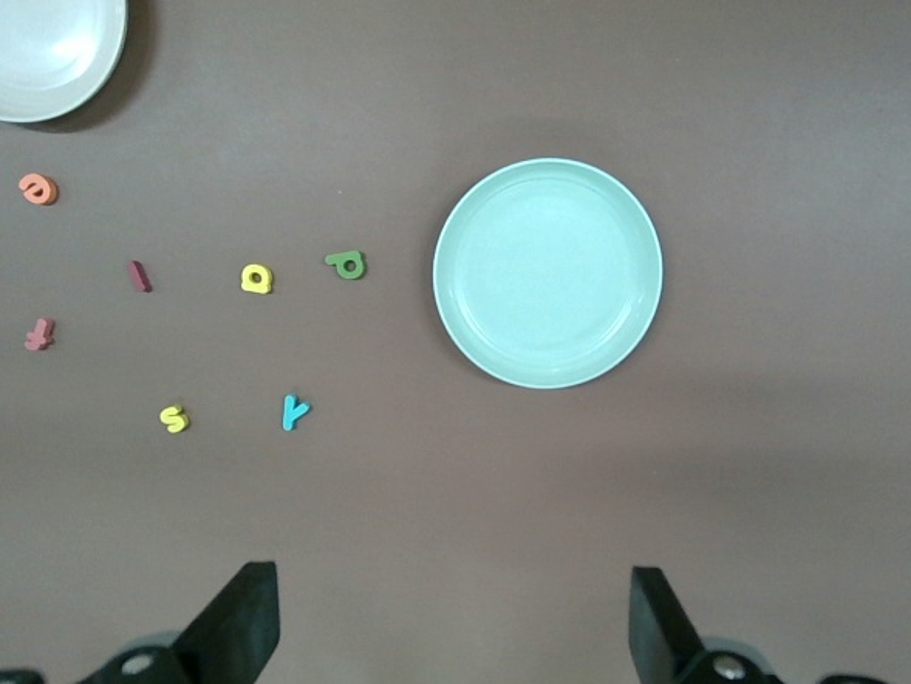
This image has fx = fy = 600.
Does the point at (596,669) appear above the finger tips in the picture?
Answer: no
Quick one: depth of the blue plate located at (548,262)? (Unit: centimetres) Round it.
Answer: 54 cm
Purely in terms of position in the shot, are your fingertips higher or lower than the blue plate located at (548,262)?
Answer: lower
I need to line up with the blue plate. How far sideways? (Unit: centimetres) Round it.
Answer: 6 cm right
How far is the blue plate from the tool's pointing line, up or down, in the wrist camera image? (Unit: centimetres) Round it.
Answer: 10 cm up
